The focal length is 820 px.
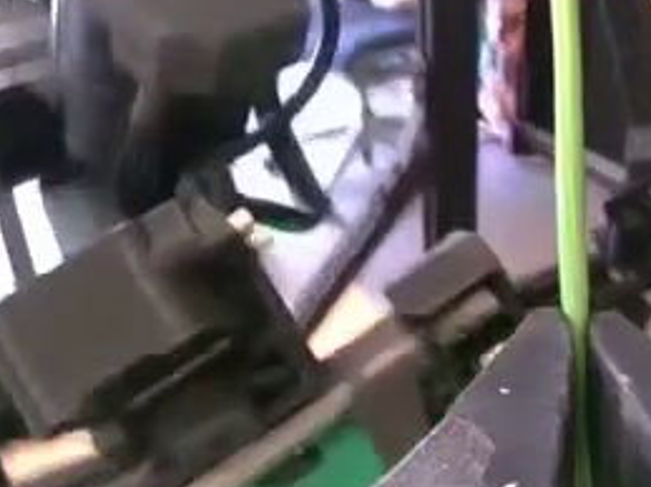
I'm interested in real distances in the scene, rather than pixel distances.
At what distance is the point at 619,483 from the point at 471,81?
20.35 inches

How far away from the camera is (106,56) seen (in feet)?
0.821

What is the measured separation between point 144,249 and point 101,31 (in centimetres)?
6.9

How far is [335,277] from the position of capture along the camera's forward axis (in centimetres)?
59.4

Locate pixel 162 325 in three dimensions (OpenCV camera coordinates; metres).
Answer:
(-0.039, 0.020, 0.220)

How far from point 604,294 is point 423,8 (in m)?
0.373

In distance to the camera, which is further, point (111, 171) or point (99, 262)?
point (111, 171)

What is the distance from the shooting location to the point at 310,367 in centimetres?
24.9

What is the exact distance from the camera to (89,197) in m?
0.288

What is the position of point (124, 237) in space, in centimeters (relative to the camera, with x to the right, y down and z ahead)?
(-4.9, -0.2, 22.1)

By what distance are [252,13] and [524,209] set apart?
233.5cm

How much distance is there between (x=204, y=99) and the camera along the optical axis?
246mm

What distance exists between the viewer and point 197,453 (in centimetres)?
24.8

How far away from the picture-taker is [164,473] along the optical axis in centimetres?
24.9

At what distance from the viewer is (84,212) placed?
11.44 inches

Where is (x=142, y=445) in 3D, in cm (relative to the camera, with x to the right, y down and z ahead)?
(-5.0, 5.7, 24.9)

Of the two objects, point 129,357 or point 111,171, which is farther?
point 111,171

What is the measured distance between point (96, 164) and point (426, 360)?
0.120 meters

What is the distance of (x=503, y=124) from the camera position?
2856 mm
